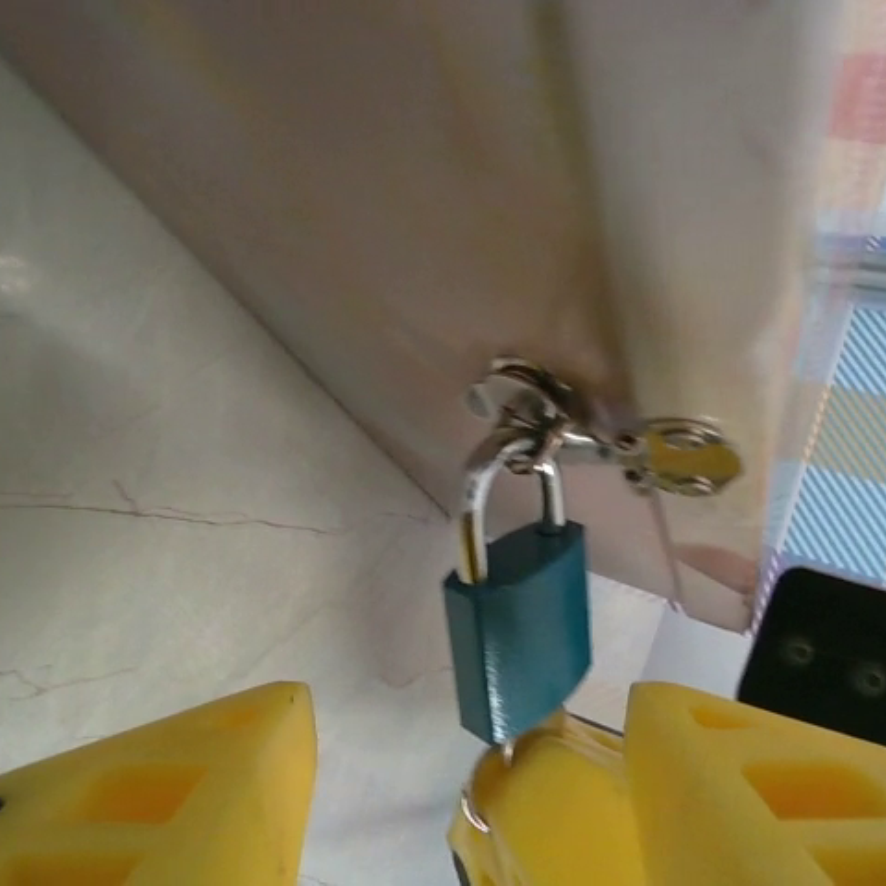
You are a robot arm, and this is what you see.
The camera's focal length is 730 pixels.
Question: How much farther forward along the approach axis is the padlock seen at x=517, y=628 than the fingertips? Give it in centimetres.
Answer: 0.9cm

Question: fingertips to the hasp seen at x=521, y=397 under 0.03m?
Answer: no

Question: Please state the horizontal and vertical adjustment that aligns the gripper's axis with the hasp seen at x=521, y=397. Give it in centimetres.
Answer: right by 0.7cm, then up by 3.6cm

